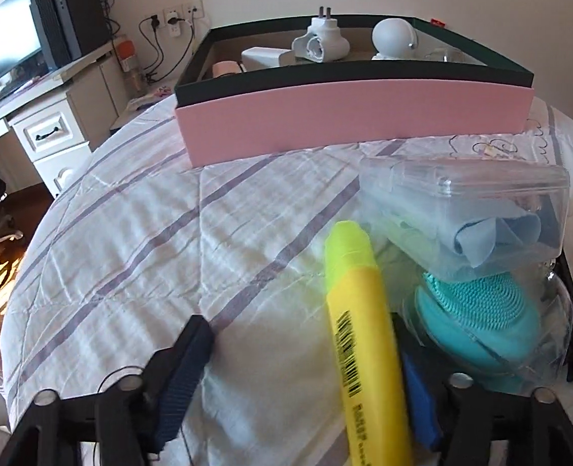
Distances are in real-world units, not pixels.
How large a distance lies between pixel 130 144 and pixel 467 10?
5.273 feet

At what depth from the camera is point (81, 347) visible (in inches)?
4.51

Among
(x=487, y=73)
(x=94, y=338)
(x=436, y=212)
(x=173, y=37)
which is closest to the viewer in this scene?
(x=436, y=212)

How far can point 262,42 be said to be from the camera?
1.124ft

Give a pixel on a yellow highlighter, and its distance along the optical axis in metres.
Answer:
(368, 362), 0.085 metres

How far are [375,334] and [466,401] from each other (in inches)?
1.41

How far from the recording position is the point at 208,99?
17.6 centimetres

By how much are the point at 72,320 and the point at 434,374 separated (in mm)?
156

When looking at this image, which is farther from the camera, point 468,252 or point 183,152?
point 183,152

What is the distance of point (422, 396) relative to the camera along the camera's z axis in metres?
0.07

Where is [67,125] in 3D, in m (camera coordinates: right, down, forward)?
(-0.712, -0.351, 0.792)

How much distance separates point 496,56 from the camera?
0.691 ft

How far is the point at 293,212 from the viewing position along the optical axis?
16.2 centimetres

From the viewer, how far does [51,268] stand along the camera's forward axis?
149 millimetres

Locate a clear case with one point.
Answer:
(467, 210)

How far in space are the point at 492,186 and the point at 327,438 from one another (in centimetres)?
9.3

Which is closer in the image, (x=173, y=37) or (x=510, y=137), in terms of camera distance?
(x=510, y=137)

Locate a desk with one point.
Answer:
[20,113]

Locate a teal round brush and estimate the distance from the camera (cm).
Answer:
[482,316], 8.3 cm

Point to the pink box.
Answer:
[350,118]

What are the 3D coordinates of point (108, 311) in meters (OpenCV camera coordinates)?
(-0.084, 0.037, 0.127)

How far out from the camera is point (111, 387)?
0.222 ft
